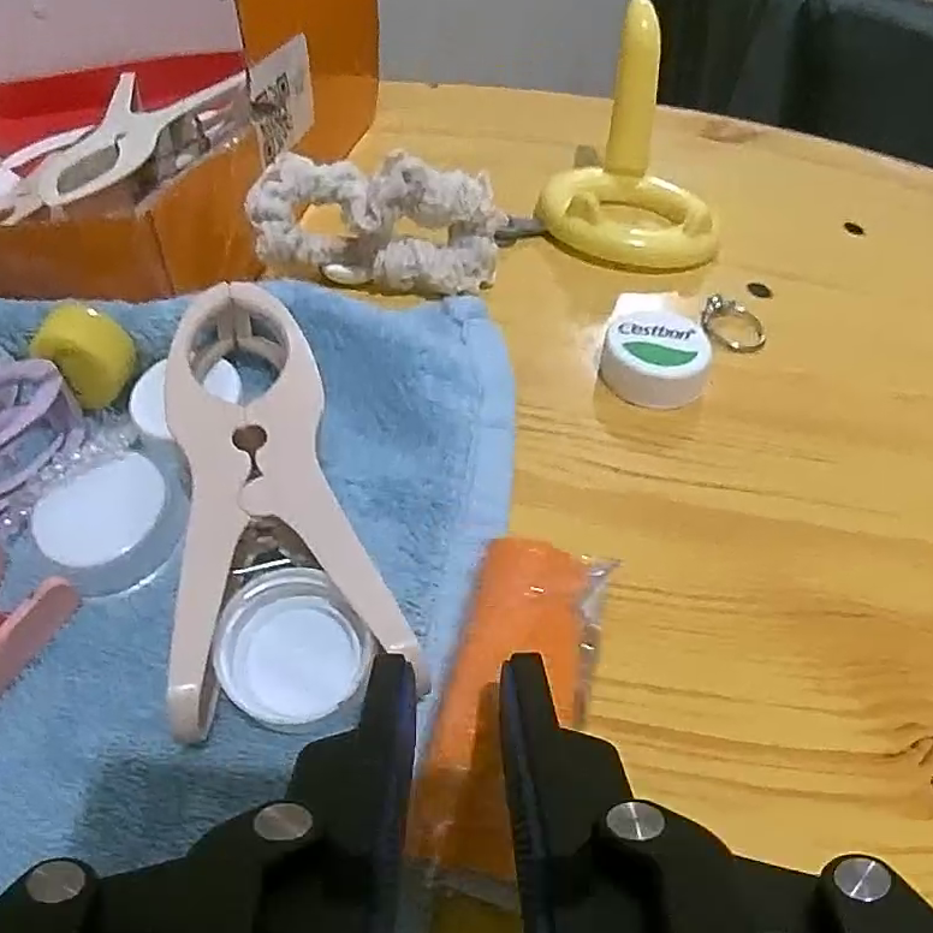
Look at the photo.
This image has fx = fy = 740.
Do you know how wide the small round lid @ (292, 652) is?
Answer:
About 29 mm, judging by the image.
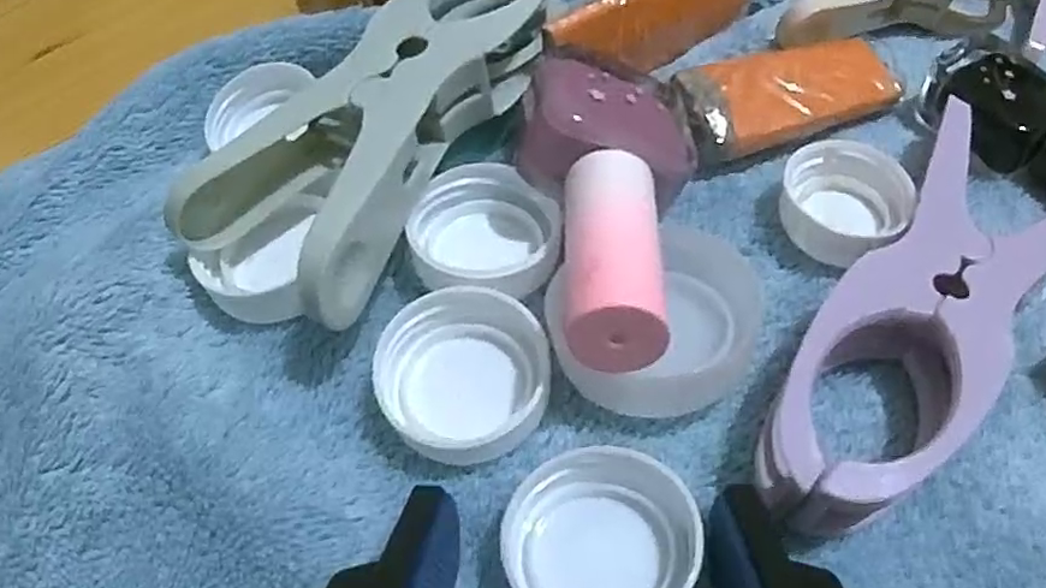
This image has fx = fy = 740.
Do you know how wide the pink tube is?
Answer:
About 16 mm, judging by the image.
